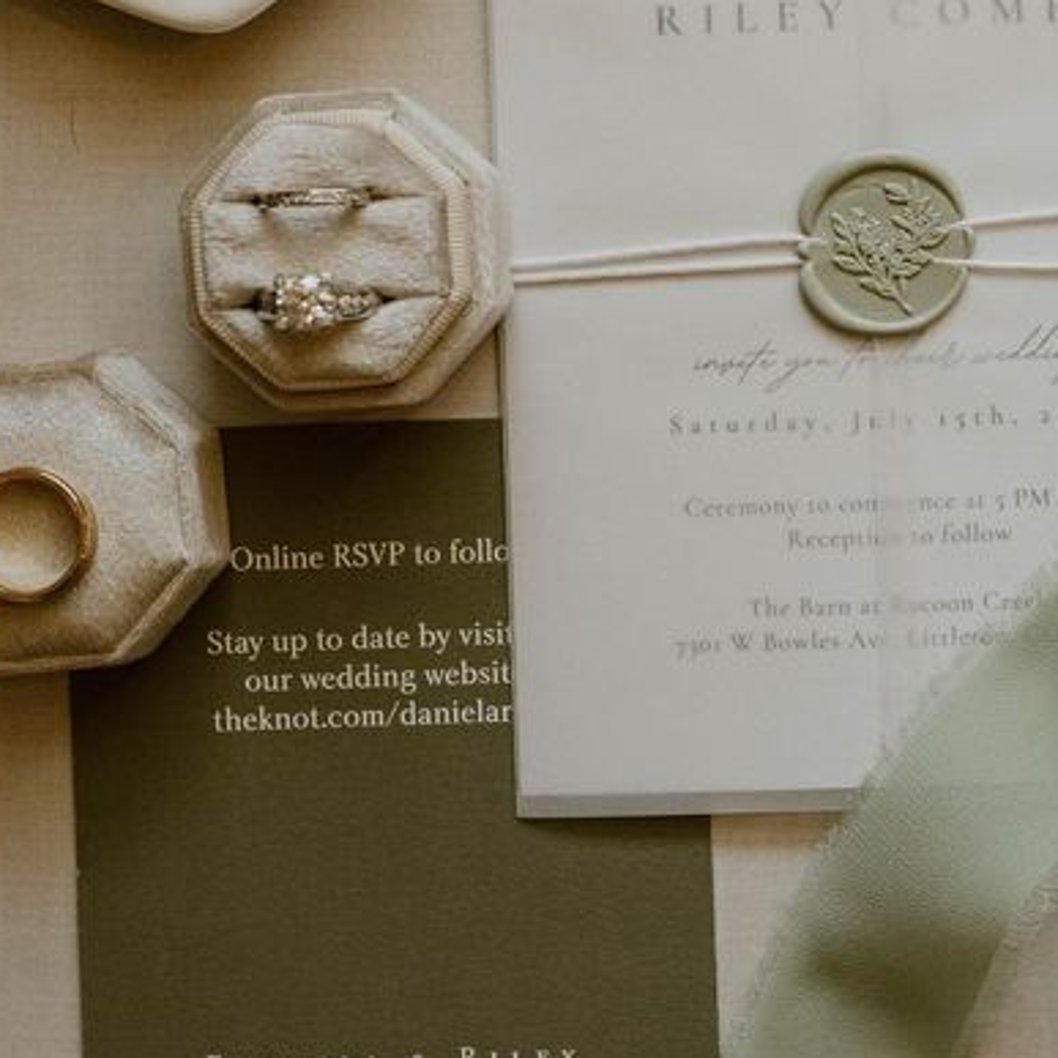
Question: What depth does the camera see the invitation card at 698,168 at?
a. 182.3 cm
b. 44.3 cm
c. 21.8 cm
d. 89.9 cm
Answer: b. 44.3 cm

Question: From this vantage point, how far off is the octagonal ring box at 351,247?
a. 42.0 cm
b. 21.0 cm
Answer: a. 42.0 cm

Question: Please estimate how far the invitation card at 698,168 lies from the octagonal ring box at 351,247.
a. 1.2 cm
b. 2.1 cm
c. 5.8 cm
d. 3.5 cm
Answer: c. 5.8 cm

